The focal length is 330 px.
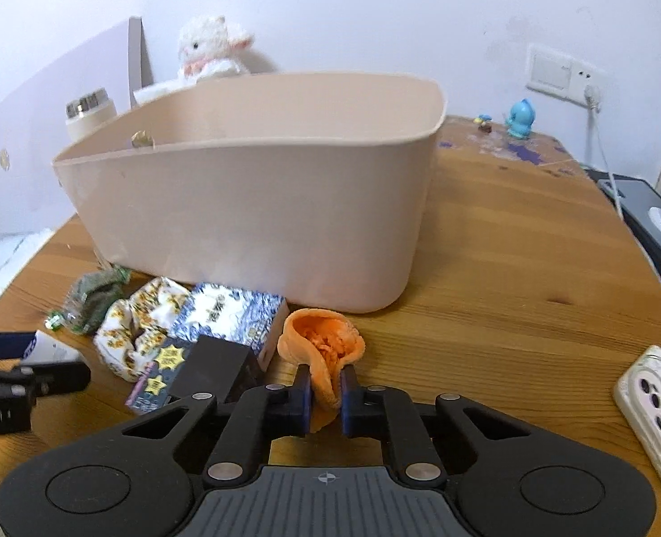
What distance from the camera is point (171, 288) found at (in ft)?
0.728

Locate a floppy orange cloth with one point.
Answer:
[322, 347]

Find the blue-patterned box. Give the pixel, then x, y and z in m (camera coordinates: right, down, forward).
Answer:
[234, 316], at (-0.056, 0.028, 0.190)

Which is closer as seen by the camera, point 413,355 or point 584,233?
point 413,355

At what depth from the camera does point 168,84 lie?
44.6cm

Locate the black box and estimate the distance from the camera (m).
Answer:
[214,368], 0.152 m

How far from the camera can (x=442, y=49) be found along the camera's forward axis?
1.596ft

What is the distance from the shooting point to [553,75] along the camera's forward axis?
0.445m

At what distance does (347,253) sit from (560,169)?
43.4 centimetres

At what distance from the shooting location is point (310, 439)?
15.4 centimetres

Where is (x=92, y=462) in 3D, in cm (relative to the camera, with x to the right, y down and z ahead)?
(-4.9, 3.8, 4.7)

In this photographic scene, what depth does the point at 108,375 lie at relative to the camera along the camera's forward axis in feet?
0.601

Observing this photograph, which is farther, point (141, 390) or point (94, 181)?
point (94, 181)

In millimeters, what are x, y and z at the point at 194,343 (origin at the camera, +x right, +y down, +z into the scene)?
(-73, 39, 165)

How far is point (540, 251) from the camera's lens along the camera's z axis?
259 millimetres

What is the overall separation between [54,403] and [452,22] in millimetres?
734

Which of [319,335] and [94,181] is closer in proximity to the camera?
[319,335]

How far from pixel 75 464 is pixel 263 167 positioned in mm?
129

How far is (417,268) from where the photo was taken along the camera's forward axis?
0.247 meters

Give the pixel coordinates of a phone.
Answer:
(656,408)

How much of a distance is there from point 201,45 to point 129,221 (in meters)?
0.460

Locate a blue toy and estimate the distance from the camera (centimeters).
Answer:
(520, 119), 46.4 centimeters
